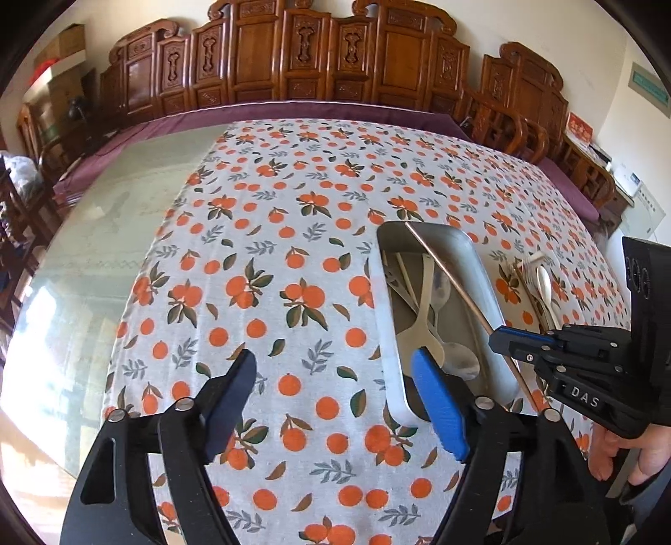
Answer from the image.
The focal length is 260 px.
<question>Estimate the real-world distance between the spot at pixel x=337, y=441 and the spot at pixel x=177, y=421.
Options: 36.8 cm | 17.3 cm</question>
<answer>17.3 cm</answer>
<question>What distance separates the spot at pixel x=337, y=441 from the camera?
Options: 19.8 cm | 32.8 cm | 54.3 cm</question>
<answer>19.8 cm</answer>
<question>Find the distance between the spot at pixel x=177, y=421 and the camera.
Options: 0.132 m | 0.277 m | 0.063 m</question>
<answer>0.063 m</answer>
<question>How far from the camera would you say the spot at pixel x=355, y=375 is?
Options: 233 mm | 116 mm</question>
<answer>233 mm</answer>
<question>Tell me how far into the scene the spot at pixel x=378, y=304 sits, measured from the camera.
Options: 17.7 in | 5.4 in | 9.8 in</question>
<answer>9.8 in</answer>
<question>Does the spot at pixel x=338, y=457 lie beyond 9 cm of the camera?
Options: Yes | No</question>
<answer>Yes</answer>
